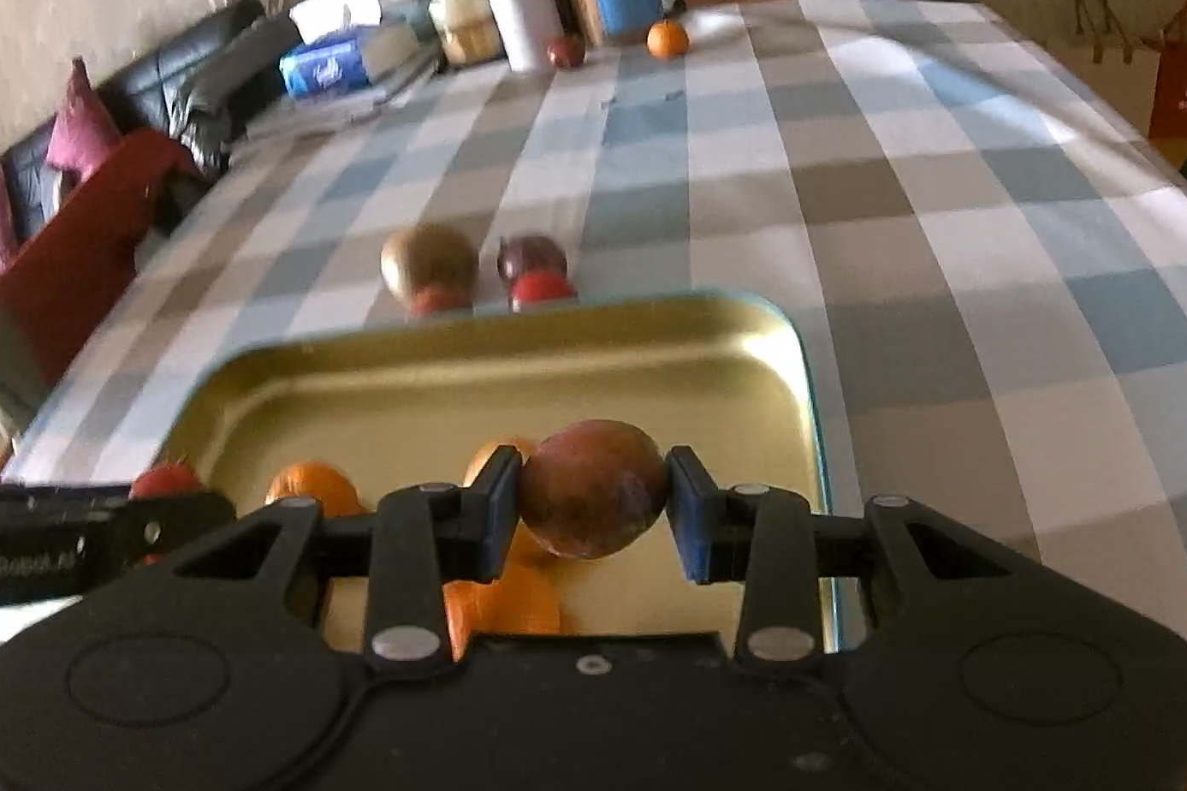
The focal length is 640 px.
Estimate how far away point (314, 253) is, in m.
0.46
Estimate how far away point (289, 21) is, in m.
1.09
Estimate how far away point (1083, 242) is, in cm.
27.3
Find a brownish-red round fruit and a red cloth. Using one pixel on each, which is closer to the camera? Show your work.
Brownish-red round fruit: at (595, 489), depth ≈ 12.0 cm
Red cloth: at (86, 223), depth ≈ 56.5 cm
Depths: 12.0 < 56.5
Closer to the camera: brownish-red round fruit
